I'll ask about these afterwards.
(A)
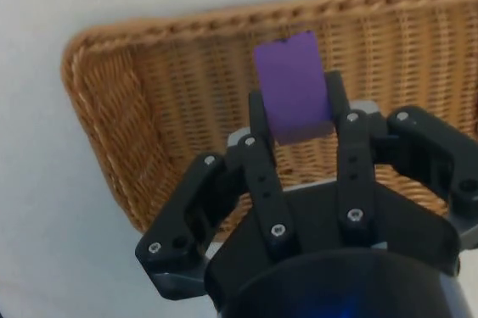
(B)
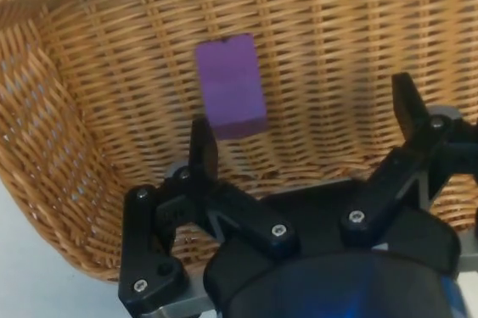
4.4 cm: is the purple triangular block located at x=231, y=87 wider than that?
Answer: No.
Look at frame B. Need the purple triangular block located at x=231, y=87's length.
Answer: Around 5.4 cm.
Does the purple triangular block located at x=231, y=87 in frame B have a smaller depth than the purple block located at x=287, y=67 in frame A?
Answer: No.
